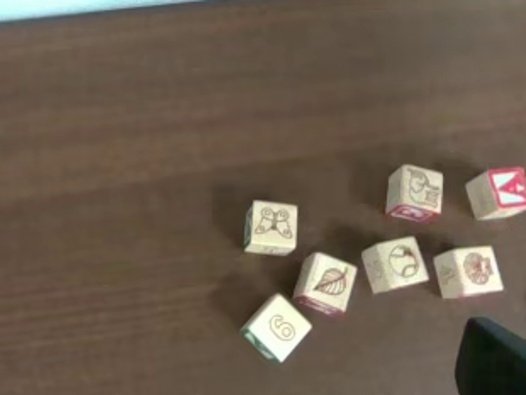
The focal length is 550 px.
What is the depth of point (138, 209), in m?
0.394
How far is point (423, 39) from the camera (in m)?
0.479
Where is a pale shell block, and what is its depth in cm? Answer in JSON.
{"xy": [277, 326], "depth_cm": 34.5}
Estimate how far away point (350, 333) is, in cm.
37.9
